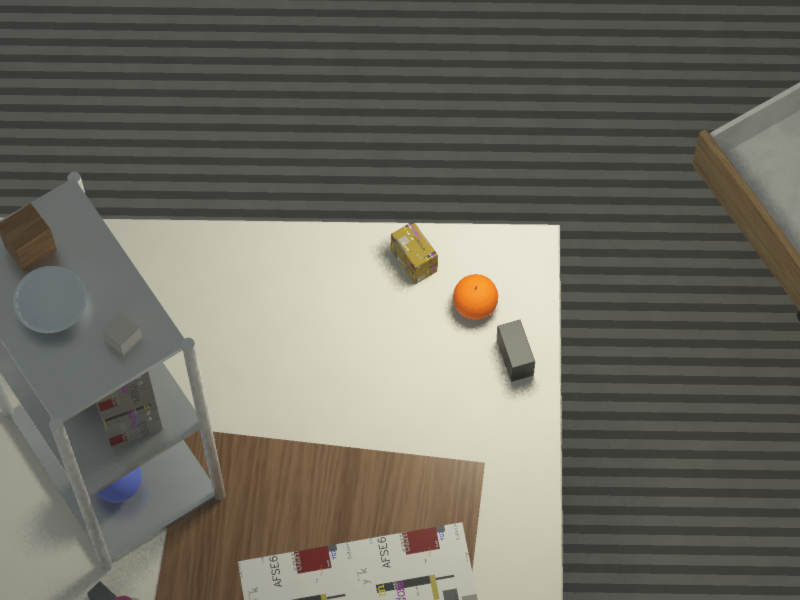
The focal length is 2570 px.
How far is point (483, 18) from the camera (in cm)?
473.9
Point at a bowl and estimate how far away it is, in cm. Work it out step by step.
Pixel: (49, 299)
Edge pixels: (13, 299), (86, 299)
Apparent span = 86 - 13 = 73 px
True span ≈ 8.3 cm
Distance from the camera = focal length × true span / apparent span = 2570 × 8.3 / 73 = 292.2 cm
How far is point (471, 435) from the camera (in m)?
3.41
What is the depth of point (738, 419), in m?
4.42
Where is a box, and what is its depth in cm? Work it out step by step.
Pixel: (414, 252)
Edge pixels: (398, 230), (430, 275)
Apparent span = √((430 - 398)² + (275 - 230)²) = 55 px
True span ≈ 7.8 cm
Distance from the camera = focal length × true span / apparent span = 2570 × 7.8 / 55 = 364.5 cm
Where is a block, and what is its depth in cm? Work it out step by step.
Pixel: (27, 237)
Edge pixels: (7, 250), (46, 224)
Apparent span = √((46 - 7)² + (250 - 224)²) = 47 px
True span ≈ 5.5 cm
Distance from the camera = focal length × true span / apparent span = 2570 × 5.5 / 47 = 300.7 cm
